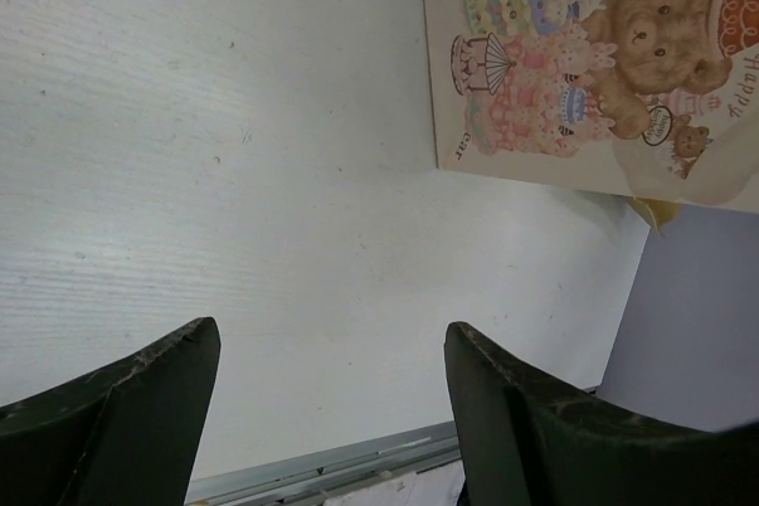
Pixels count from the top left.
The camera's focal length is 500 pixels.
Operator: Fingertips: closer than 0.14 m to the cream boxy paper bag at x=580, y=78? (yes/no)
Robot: no
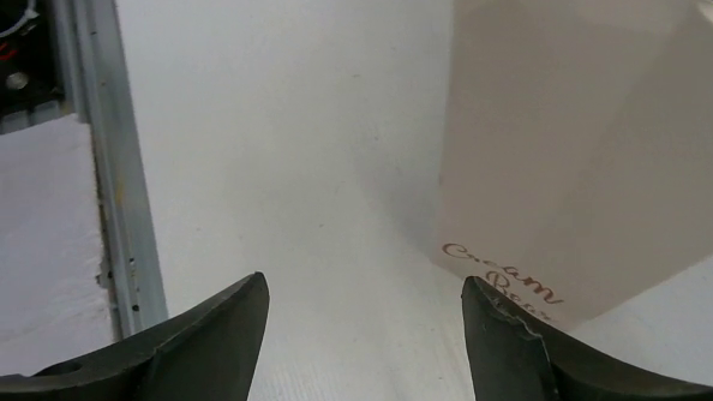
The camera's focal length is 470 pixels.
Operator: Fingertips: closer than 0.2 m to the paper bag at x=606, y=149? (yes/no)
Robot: yes
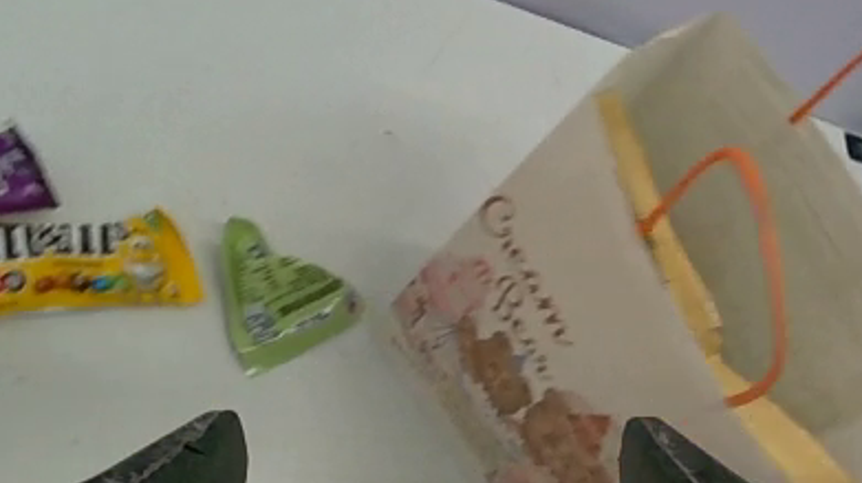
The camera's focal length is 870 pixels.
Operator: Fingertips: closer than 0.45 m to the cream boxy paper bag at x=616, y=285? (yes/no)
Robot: yes
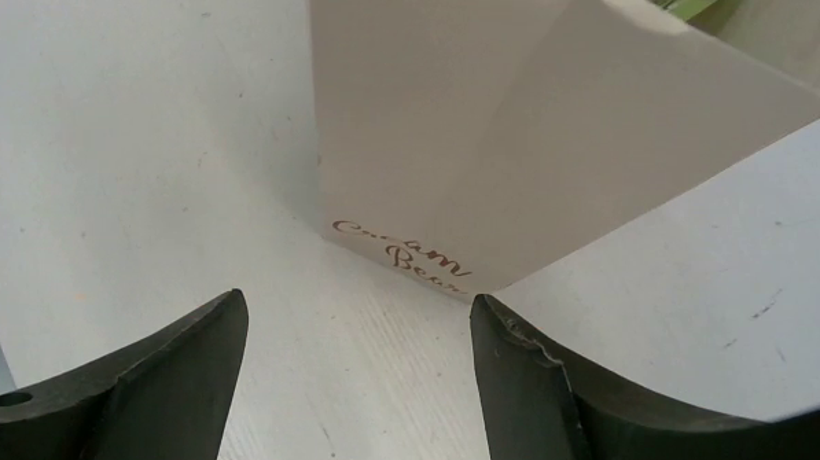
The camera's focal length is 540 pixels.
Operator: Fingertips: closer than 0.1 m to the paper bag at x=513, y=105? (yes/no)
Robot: yes
